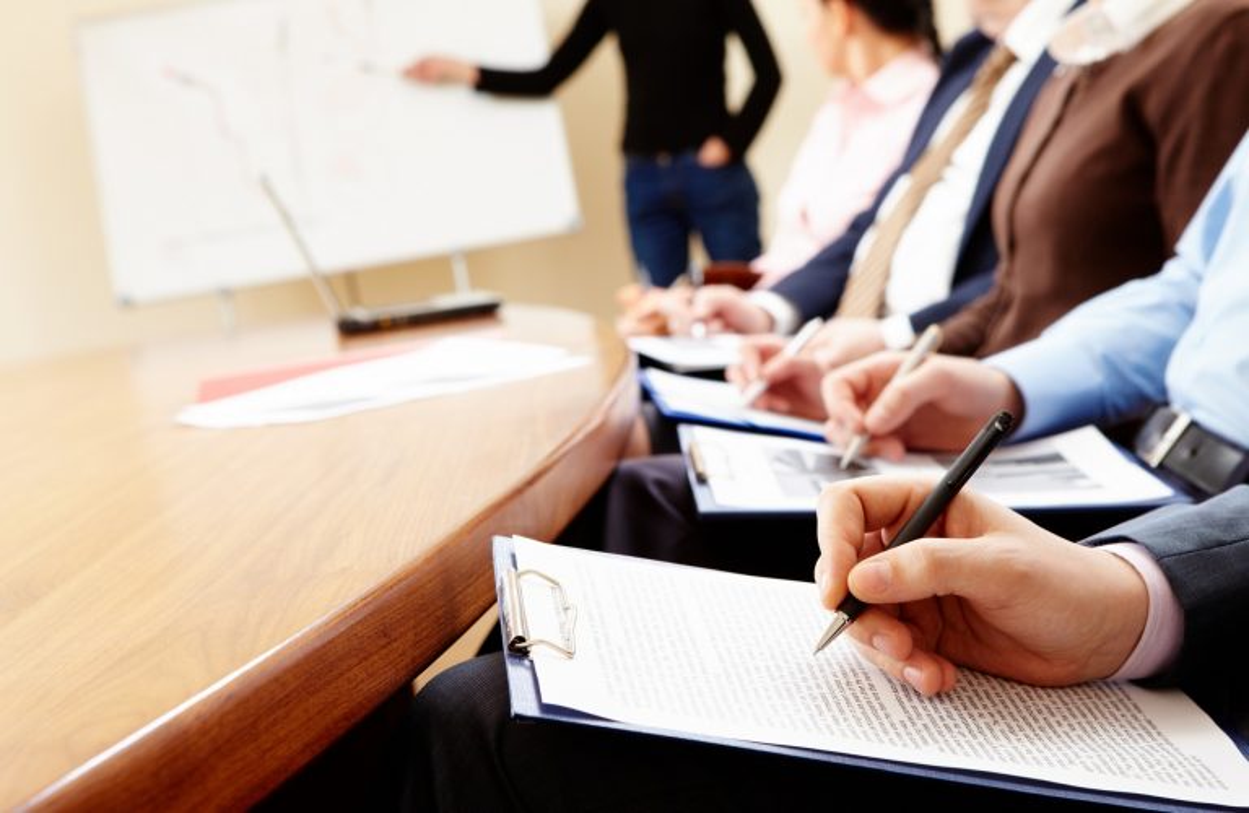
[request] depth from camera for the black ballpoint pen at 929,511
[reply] 74.6 cm
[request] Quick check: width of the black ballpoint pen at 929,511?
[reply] 0.9 cm
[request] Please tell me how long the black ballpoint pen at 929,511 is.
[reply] 13.5 cm
